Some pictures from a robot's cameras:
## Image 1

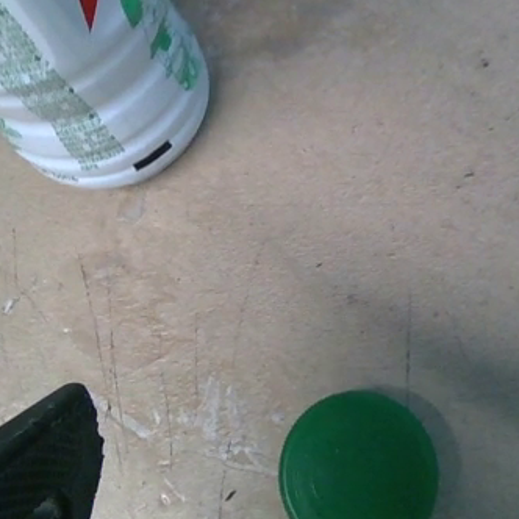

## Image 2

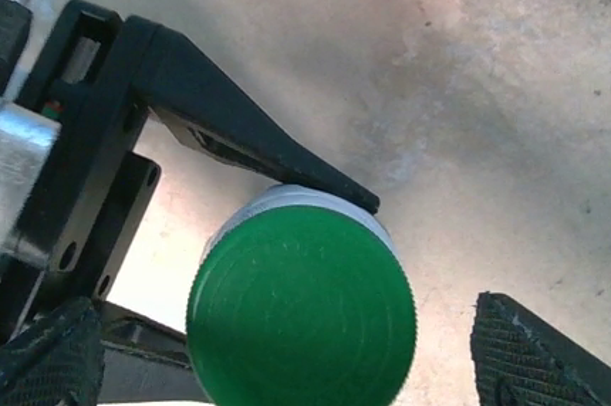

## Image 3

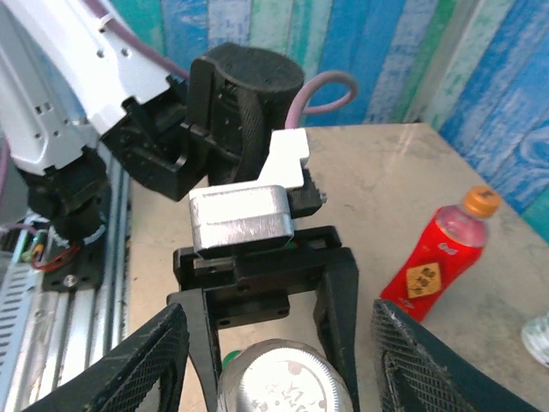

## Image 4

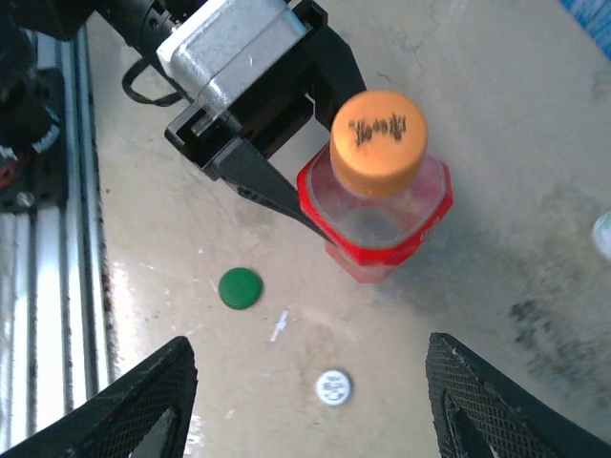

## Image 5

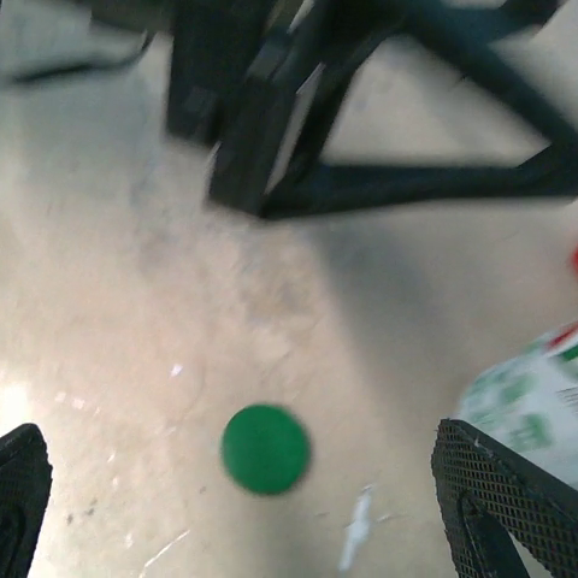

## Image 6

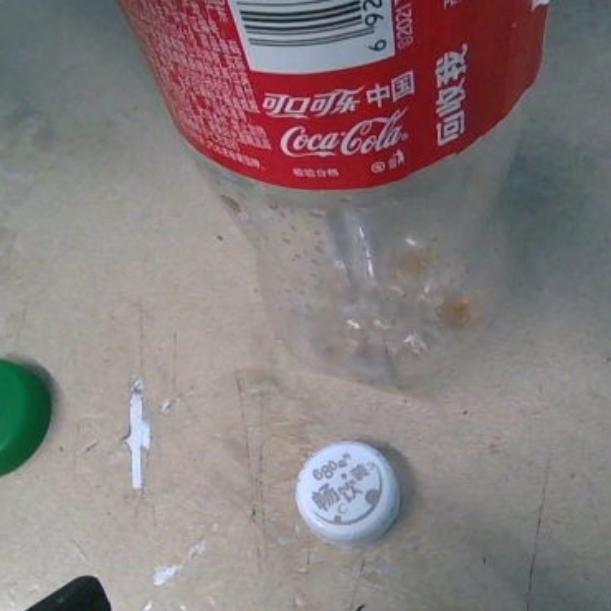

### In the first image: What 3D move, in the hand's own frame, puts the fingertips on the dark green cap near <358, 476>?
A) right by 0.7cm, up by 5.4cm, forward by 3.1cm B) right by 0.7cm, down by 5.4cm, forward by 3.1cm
B

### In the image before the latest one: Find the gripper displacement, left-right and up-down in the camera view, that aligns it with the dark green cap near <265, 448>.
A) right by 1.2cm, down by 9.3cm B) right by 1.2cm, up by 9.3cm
A

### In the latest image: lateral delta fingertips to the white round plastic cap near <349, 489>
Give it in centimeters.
Left by 0.3cm.

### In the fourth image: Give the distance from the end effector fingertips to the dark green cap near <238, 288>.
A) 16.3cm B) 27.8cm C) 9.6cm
B

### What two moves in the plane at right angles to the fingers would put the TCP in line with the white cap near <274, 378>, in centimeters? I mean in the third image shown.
Left by 0.1cm, down by 1.4cm.

